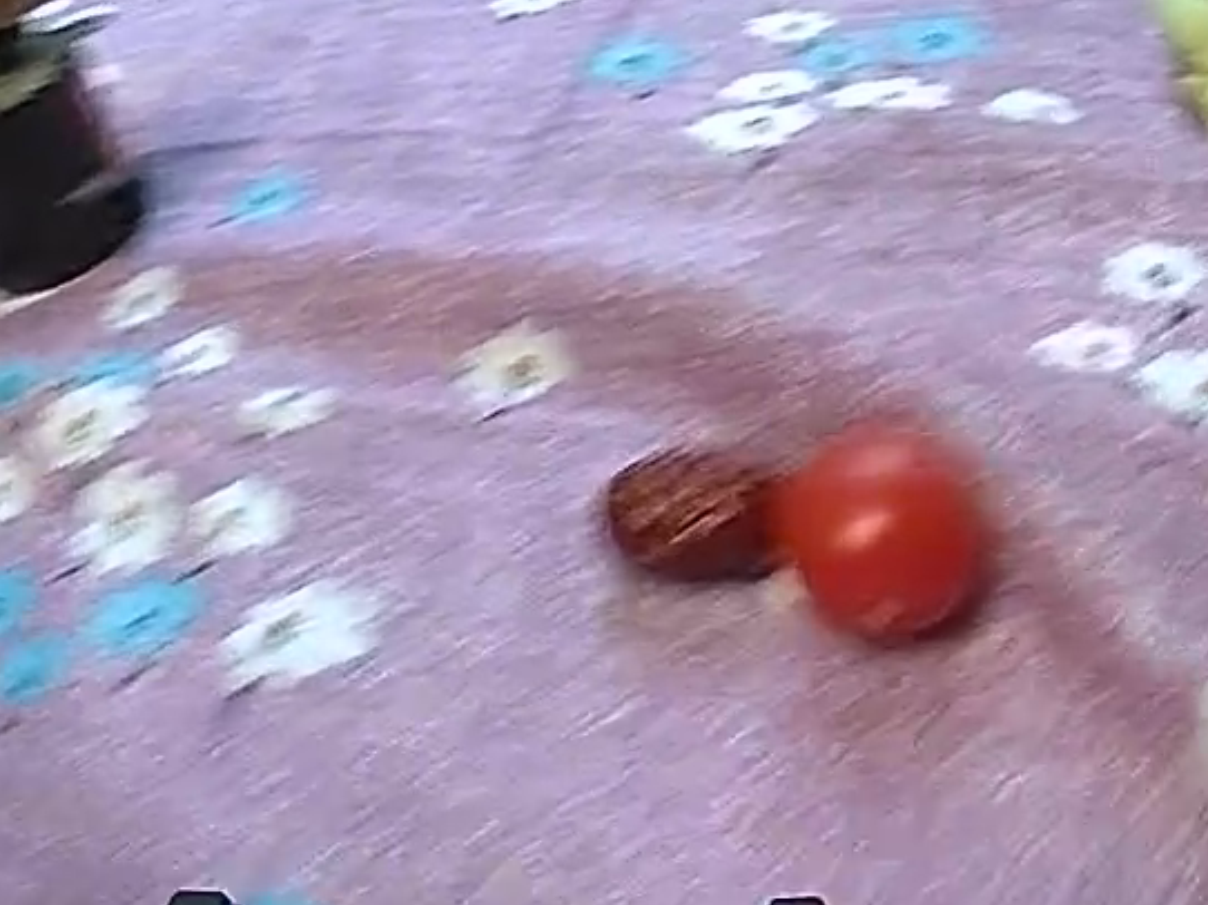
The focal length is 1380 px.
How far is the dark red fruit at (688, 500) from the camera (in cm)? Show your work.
Actual size ≈ 2.1 cm
Edge pixels: (688, 446), (688, 582)
Size in the image = 582 - 446 = 136 px
Distance = focal length * actual size / size in the image = 1380 * 2.1 / 136 = 21.3 cm
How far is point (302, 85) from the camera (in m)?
0.39
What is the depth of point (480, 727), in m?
0.21
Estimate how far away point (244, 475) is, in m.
0.27
